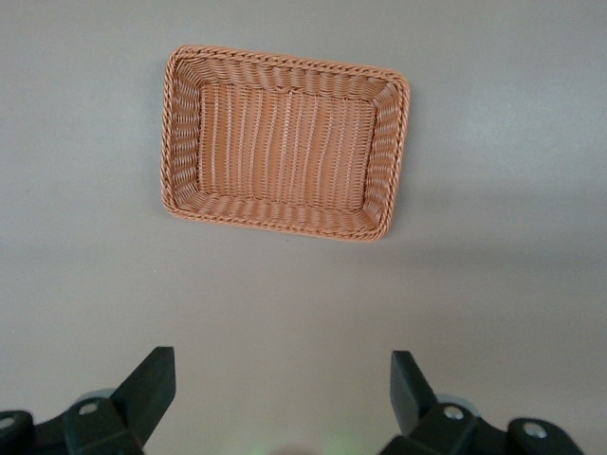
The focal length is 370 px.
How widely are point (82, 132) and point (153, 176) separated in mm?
130

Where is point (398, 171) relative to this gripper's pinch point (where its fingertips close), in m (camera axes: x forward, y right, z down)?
(0.367, 0.144, -0.150)

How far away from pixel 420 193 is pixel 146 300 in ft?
1.640

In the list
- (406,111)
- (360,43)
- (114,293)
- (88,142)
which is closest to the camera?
(406,111)

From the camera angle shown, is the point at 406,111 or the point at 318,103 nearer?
the point at 406,111

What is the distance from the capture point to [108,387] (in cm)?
67.5

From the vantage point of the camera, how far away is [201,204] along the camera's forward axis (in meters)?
0.573

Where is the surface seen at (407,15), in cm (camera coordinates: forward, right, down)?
(54.3, 15.0, -32.2)

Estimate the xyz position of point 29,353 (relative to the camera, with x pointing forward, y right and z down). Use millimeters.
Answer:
(665, -505, 222)

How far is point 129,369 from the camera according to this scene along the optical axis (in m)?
0.667

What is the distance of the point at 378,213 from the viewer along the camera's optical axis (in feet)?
1.821

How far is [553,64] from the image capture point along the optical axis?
0.551m

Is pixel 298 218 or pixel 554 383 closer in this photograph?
pixel 298 218

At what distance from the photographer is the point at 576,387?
0.652 m

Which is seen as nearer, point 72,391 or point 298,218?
point 298,218

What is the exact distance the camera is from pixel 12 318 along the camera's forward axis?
652 millimetres

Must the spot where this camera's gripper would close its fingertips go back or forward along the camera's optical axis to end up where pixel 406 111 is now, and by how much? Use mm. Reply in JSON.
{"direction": "forward", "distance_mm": 346}

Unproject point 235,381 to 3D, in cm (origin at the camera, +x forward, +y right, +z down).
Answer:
(66.6, -12.9, 27.3)

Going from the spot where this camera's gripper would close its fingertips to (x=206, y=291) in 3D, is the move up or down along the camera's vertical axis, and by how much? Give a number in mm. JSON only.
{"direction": "down", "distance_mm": 41}

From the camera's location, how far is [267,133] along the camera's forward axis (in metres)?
0.579

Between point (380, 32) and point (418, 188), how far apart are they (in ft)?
0.797

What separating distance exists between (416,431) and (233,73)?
0.541 m

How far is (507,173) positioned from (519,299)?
0.215m

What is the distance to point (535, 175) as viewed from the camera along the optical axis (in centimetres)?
58.3

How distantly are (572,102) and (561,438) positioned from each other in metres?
0.631

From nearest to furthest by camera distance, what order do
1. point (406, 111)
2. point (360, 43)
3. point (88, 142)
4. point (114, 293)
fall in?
point (406, 111) → point (360, 43) → point (88, 142) → point (114, 293)

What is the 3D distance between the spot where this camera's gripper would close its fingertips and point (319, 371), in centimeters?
52.9
